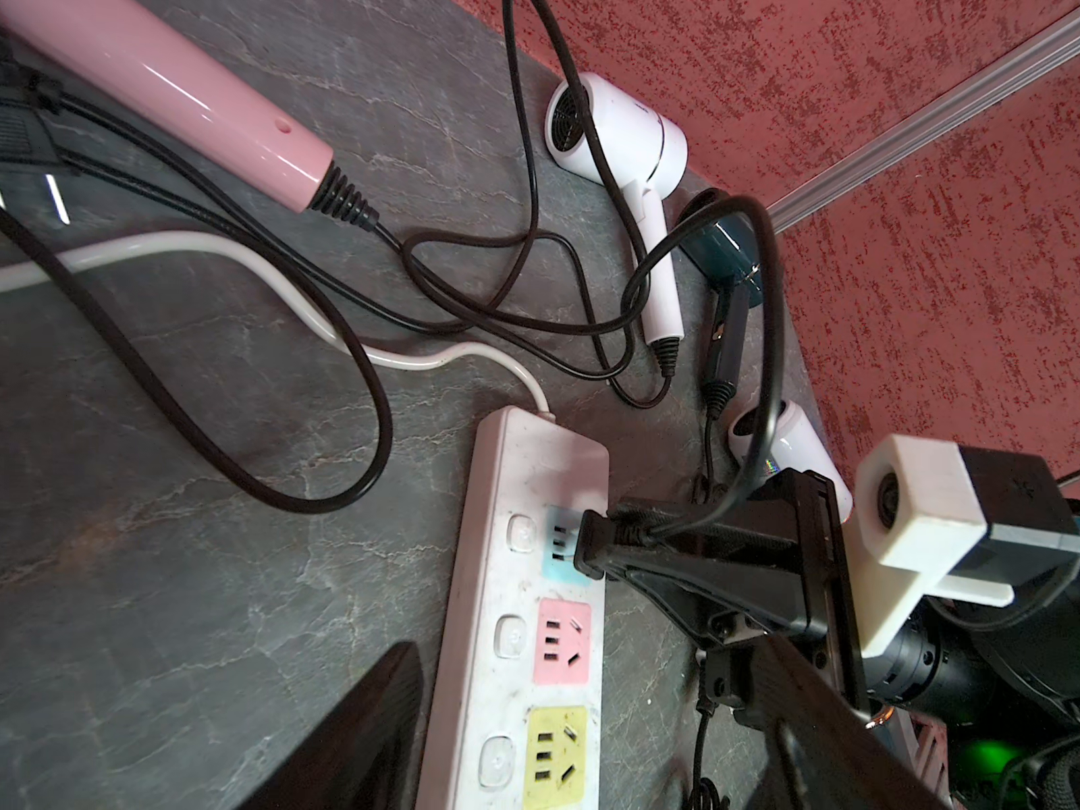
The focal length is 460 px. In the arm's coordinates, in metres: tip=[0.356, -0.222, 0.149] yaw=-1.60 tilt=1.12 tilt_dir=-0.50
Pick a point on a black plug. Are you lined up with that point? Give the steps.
Black plug: pixel (593, 553)
Where the gripper would land if lowered straight down: (355, 652)
Error right in the picture ≈ 0.073 m
Error up in the picture ≈ 0.037 m
Picture right, in the arm's axes = (cos(yaw), sin(yaw)) = (cos(-1.60), sin(-1.60)) = (-0.029, -1.000)
Picture up, in the arm's axes = (-sin(yaw), cos(yaw)) = (1.000, -0.029)
Move = error right · picture right + error up · picture up = 0.073 · (-0.029, -1.000) + 0.037 · (1.000, -0.029) = (0.035, -0.074) m
Goal = tip + move = (0.356, -0.222) + (0.035, -0.074) = (0.391, -0.296) m
Length of the move = √(0.035² + (-0.074)²) = 0.082 m
Lined up (within 0.02 m)? 0.082 ≥ 0.02, so no
